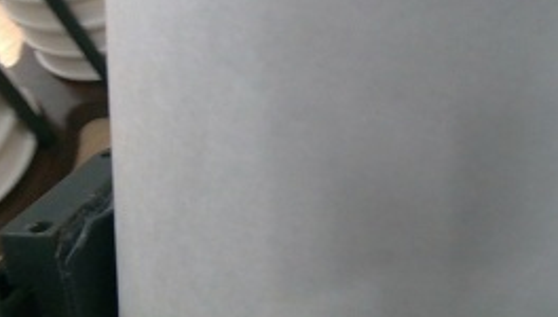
The range from the camera to point (425, 117) is 4.3 cm.
Point (474, 119) and point (108, 254) differ in depth, and the closer of them is point (474, 119).
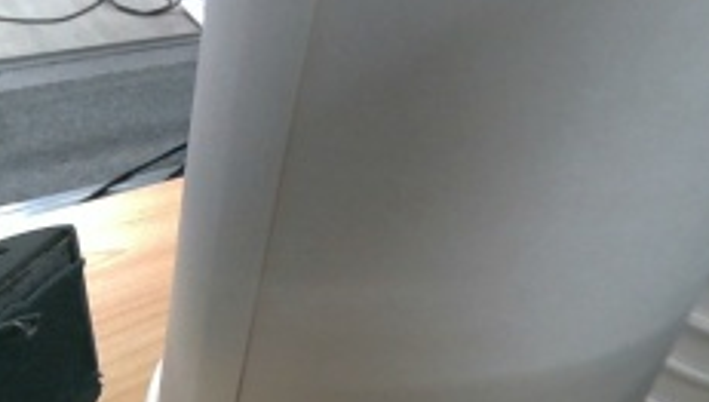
The range from the camera to point (363, 329) is 6.8 cm.
Point (541, 124) and point (127, 108) differ in depth, and the closer of them is point (541, 124).
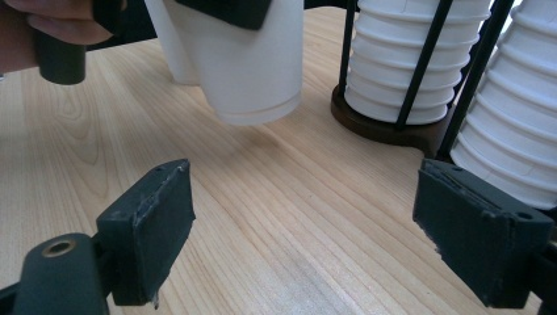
The range from the camera to point (348, 99) is 24.4 cm.
Point (467, 209) and point (237, 156) differ in depth, and the closer of them is point (467, 209).
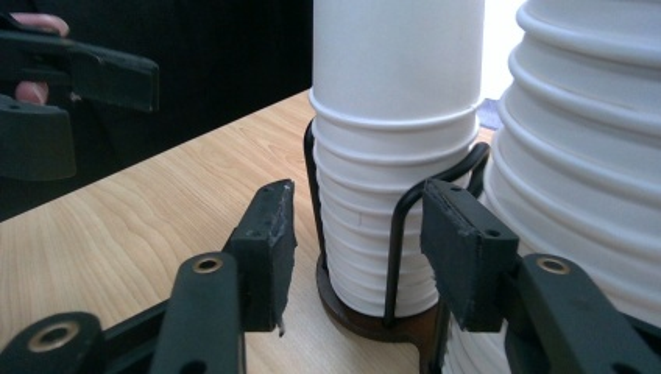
The range from the camera to point (258, 36) is 118.5 cm.
Point (451, 36) and point (418, 334) differ in depth, and the closer of them is point (451, 36).
